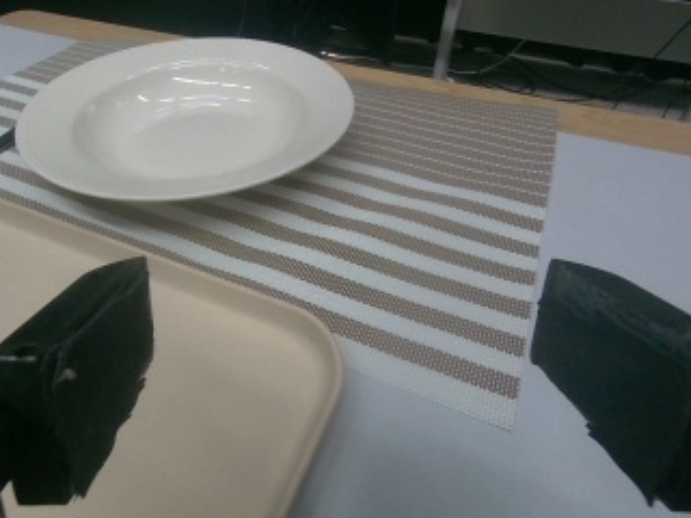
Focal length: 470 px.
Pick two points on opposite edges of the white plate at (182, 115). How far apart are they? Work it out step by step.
Physical size ~ 20.7 cm
Opposite edges: (15, 129), (353, 109)
Apparent size = sqrt((353 - 15)**2 + (129 - 109)**2) = 339 px
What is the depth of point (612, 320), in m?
0.072
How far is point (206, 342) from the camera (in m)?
0.211
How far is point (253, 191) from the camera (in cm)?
29.3
